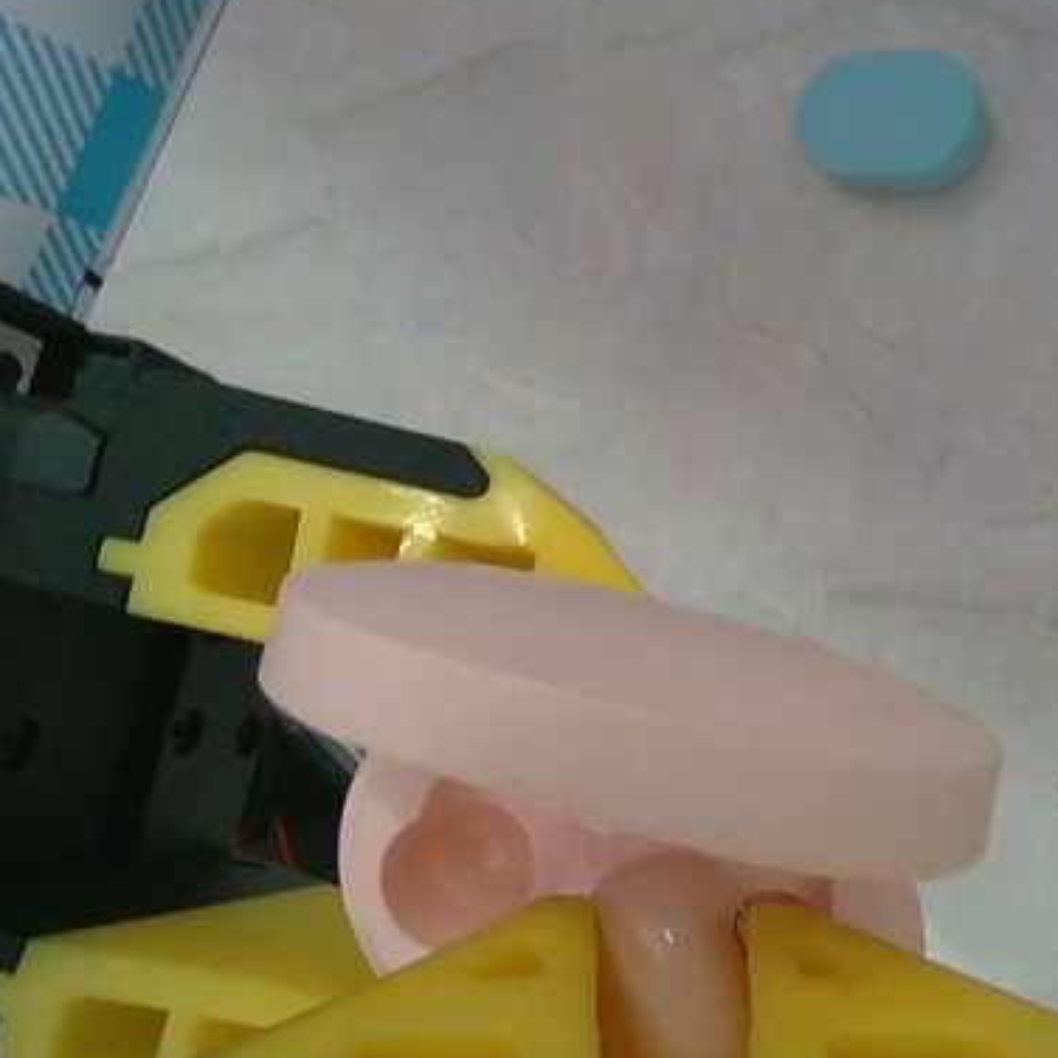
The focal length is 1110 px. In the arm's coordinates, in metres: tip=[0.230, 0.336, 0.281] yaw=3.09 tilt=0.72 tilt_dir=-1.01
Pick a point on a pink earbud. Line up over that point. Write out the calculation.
Pink earbud: at (676, 997)
Spot straight below the gripper: (674, 966)
Offset right in the image ≈ 0.004 m
Offset up in the image ≈ 0.000 m
Image right, in the arm's axes = (cos(yaw), sin(yaw)) = (cos(3.09), sin(3.09)) = (-0.999, 0.052)
Image up, in the arm's axes = (-sin(yaw), cos(yaw)) = (-0.052, -0.999)
Move = offset right · image right + offset up · image up = 0.004 · (-0.999, 0.052) + 0.000 · (-0.052, -0.999) = (-0.004, 0.000) m
Goal = tip + move = (0.230, 0.336) + (-0.004, 0.000) = (0.226, 0.336) m
Distance to move = √((-0.004)² + 0.000²) = 0.004 m
Lined up to begin with (within 0.02 m)? 0.004 < 0.02, so yes
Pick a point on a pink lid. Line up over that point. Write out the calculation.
Pink lid: at (614, 730)
Spot straight below the gripper: (674, 966)
Offset right in the image ≈ 0.008 m (measured parallel to the ground, though from here the point appears left of the landing spot)
Offset up in the image ≈ 0.021 m
Image right, in the arm's axes = (cos(yaw), sin(yaw)) = (cos(3.09), sin(3.09)) = (-0.999, 0.052)
Image up, in the arm's axes = (-sin(yaw), cos(yaw)) = (-0.052, -0.999)
Move = offset right · image right + offset up · image up = 0.008 · (-0.999, 0.052) + 0.021 · (-0.052, -0.999) = (-0.009, -0.021) m
Goal = tip + move = (0.230, 0.336) + (-0.009, -0.021) = (0.221, 0.315) m
Distance to move = √((-0.009)² + (-0.021)²) = 0.023 m
Lined up to begin with (within 0.02 m)? 0.023 ≥ 0.02, so no
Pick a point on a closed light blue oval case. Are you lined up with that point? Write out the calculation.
Closed light blue oval case: at (893, 119)
Spot straight below the gripper: (674, 966)
Offset right in the image ≈ -0.039 m (measured parallel to the ground, though from here the point appears right of the landing spot)
Offset up in the image ≈ 0.195 m
Image right, in the arm's axes = (cos(yaw), sin(yaw)) = (cos(3.09), sin(3.09)) = (-0.999, 0.052)
Image up, in the arm's axes = (-sin(yaw), cos(yaw)) = (-0.052, -0.999)
Move = offset right · image right + offset up · image up = -0.039 · (-0.999, 0.052) + 0.195 · (-0.052, -0.999) = (0.029, -0.197) m
Goal = tip + move = (0.230, 0.336) + (0.029, -0.197) = (0.259, 0.139) m
Distance to move = √(0.029² + (-0.197)²) = 0.199 m
Lined up (within 0.02 m)? 0.199 ≥ 0.02, so no
